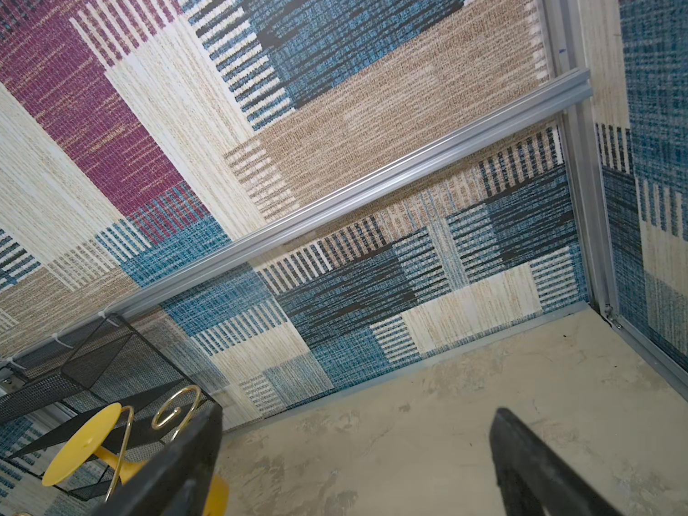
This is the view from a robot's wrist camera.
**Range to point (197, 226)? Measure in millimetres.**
545 millimetres.

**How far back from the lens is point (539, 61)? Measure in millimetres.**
412 millimetres.

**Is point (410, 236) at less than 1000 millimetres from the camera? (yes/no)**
Yes.

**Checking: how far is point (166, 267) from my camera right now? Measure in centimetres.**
58.7 centimetres.

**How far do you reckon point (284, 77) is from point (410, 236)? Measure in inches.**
12.1 inches.

